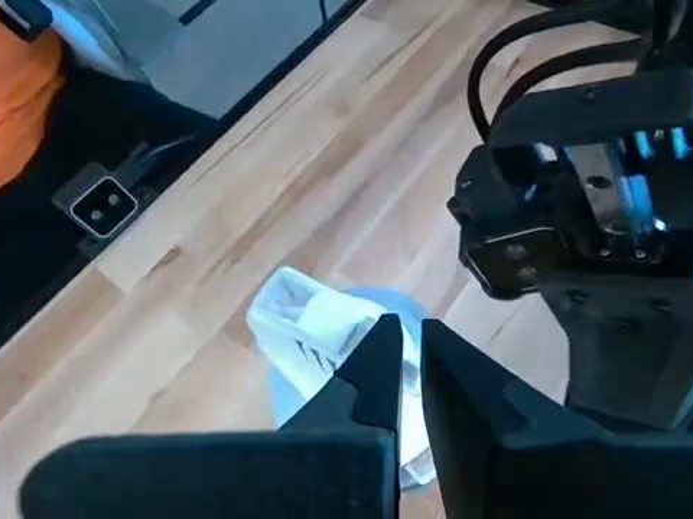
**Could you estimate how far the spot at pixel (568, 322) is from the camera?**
I'd say 151 mm.

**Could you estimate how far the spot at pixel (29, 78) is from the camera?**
I'd say 508 mm.

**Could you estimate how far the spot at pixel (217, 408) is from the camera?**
I'd say 330 mm.

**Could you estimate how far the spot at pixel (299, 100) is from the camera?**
I'd say 456 mm.

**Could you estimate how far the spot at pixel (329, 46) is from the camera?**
I'd say 485 mm.

